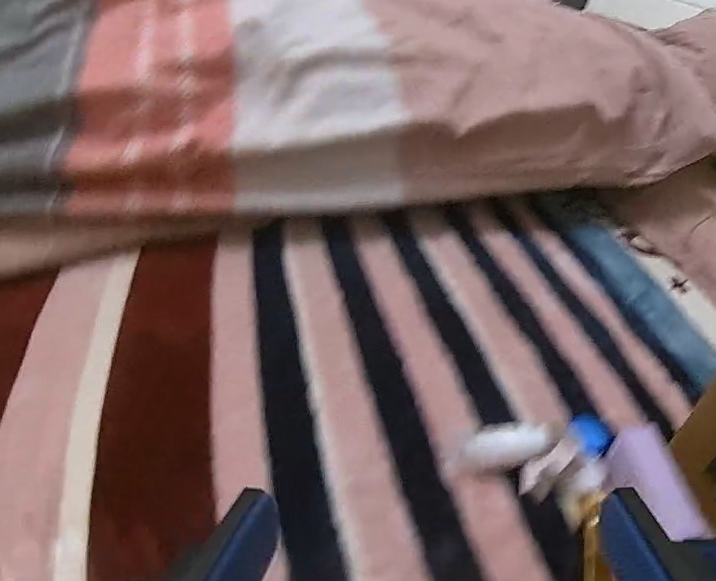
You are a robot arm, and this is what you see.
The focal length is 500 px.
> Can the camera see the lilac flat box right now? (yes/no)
Yes
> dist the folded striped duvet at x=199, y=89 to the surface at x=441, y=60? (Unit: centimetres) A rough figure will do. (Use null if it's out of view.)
They're about 24 cm apart.
